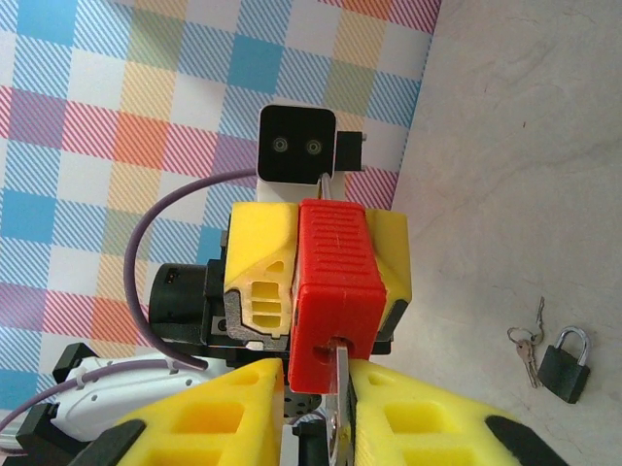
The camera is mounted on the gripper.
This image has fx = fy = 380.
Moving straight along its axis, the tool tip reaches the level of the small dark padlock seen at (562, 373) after 13.4 cm.
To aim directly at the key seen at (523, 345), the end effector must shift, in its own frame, down.
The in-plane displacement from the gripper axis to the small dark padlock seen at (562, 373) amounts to 18.2 cm to the right and 13.8 cm down.
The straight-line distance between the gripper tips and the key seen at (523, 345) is 30.1 cm.
